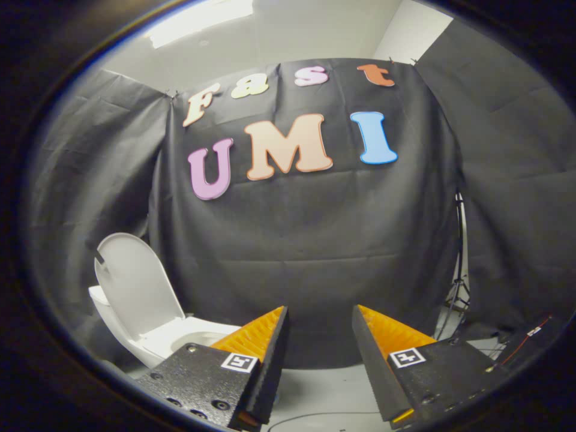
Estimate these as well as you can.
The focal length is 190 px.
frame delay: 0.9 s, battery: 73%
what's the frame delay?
the frame delay is 0.9 s.
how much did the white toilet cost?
i can't tell what the toilet cost from a photo.
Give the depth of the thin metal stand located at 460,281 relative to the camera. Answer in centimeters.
About 60.4cm
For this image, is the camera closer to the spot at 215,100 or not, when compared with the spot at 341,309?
No
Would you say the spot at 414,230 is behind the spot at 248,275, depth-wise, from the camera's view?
No
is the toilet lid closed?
no, the toilet lid is up.
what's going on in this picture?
a gripper with two orange and black fingers is in front of a black cloth backdrop with colorful letters spelling "fast umi", and a white toilet with its lid up is off to the left.
